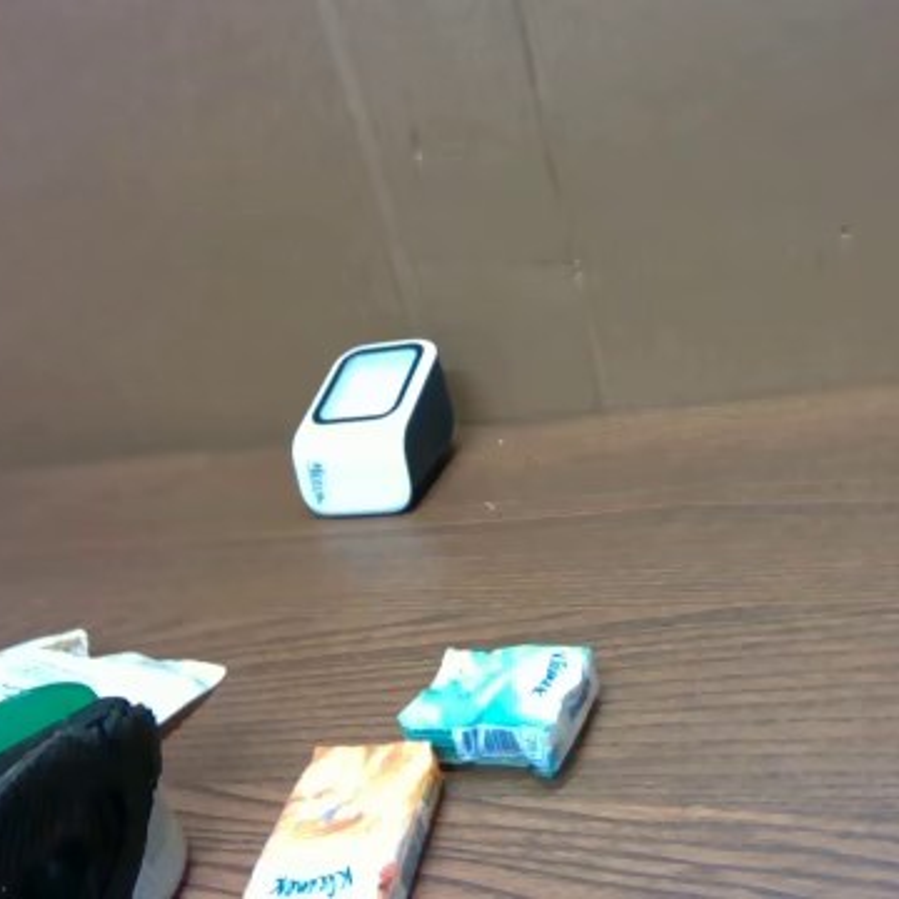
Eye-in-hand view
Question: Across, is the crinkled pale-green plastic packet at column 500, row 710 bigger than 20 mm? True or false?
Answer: True

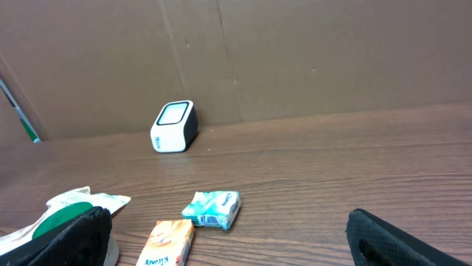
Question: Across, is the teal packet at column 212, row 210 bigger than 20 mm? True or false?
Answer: True

